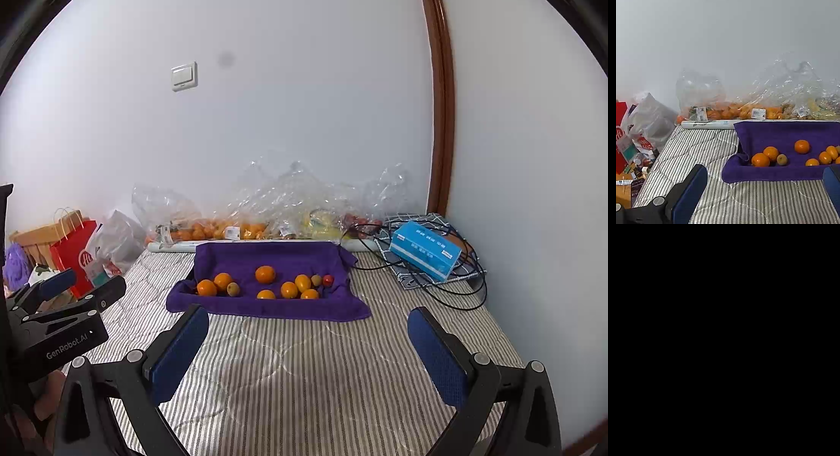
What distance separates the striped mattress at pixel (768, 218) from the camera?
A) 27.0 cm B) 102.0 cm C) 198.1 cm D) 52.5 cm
A
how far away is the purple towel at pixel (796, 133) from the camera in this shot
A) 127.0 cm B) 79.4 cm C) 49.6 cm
C
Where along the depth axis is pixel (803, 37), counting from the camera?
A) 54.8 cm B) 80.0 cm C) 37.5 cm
A
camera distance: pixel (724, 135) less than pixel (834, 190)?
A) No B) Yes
A
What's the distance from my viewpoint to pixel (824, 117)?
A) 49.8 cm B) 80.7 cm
A
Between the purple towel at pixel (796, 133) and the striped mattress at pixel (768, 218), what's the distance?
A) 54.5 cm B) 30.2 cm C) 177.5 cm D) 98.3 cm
B
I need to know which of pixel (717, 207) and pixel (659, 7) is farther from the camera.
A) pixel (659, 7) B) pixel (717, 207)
A
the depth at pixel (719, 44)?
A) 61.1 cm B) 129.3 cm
A
